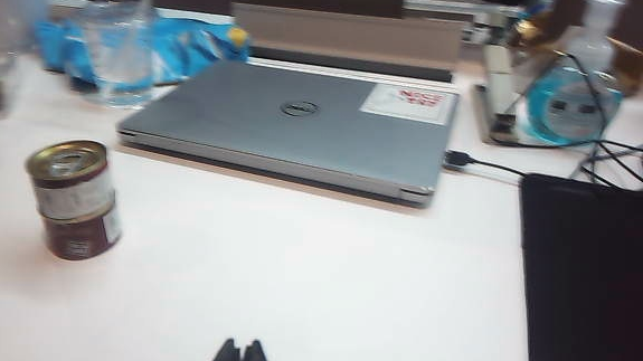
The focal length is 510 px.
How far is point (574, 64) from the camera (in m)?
0.512
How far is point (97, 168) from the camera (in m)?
0.355
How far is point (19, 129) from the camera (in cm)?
55.8
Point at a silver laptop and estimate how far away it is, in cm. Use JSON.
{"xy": [343, 132], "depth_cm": 51.4}
